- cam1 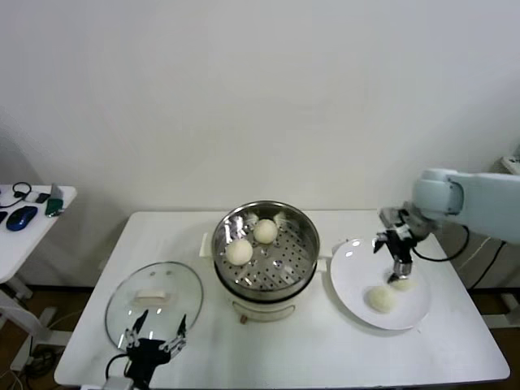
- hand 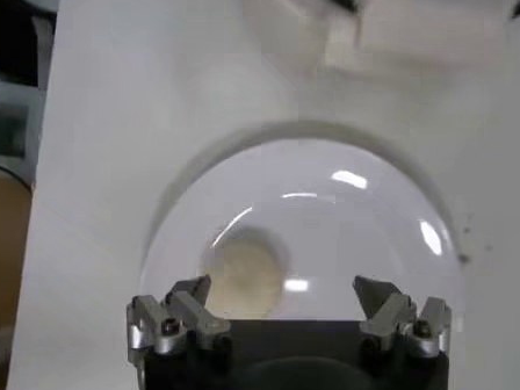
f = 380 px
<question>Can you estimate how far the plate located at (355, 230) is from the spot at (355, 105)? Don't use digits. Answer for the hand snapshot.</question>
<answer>one hundred twenty-two millimetres</answer>
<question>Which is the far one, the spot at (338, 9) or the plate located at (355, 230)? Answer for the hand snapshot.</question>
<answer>the plate located at (355, 230)</answer>
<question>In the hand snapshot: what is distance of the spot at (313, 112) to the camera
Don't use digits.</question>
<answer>three hundred seventy-one millimetres</answer>
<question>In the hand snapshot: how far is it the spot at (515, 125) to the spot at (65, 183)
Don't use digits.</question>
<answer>four hundred fifty-two millimetres</answer>
